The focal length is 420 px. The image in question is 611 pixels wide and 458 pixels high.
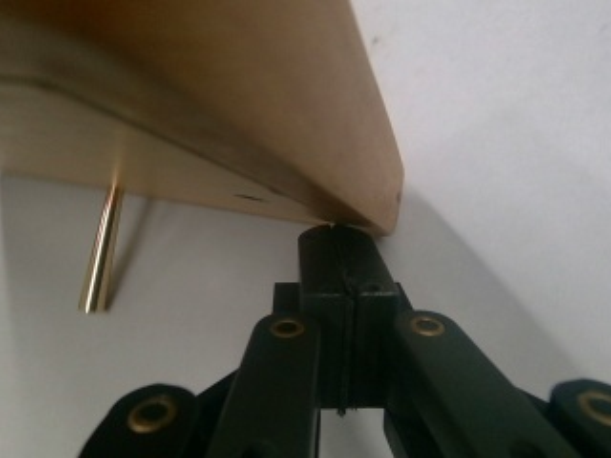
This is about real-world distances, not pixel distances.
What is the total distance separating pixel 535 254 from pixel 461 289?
23 mm

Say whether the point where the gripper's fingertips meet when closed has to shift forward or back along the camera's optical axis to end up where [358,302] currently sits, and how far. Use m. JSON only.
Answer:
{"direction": "back", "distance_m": 0.039}

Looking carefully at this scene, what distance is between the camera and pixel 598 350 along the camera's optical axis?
4.08 inches

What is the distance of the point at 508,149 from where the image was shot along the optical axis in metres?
0.134

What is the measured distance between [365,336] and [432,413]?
0.022 metres

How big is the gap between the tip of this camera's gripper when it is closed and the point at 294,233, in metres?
0.024

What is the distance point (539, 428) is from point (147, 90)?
0.177 ft

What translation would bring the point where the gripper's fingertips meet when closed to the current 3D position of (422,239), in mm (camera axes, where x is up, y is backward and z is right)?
(3, -13, 29)

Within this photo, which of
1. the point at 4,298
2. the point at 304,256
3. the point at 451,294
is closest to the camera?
the point at 304,256

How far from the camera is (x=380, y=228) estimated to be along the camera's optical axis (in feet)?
0.317

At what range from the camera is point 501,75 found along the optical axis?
0.149 m

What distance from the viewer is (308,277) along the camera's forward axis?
0.081 m

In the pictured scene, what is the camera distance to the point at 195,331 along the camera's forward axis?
125mm

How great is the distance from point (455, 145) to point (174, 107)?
0.393 ft

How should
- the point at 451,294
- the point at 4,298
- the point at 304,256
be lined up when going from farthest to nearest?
1. the point at 4,298
2. the point at 451,294
3. the point at 304,256

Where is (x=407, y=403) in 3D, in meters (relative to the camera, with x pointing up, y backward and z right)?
(-0.027, -0.065, 0.016)

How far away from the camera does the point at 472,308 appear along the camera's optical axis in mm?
114

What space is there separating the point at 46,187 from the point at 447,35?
17.1 cm

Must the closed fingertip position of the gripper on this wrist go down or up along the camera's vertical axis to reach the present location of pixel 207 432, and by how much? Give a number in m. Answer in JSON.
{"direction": "down", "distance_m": 0.021}

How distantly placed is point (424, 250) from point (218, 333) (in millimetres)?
66

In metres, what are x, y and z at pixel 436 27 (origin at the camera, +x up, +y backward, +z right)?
(0.080, -0.166, 0.052)

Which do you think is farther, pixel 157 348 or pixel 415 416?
pixel 157 348

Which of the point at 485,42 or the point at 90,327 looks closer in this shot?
the point at 90,327

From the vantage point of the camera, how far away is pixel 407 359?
0.062m

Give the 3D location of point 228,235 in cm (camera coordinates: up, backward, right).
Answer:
(-0.2, -13.8, -2.6)

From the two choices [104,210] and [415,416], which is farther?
[104,210]

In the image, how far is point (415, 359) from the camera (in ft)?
0.199
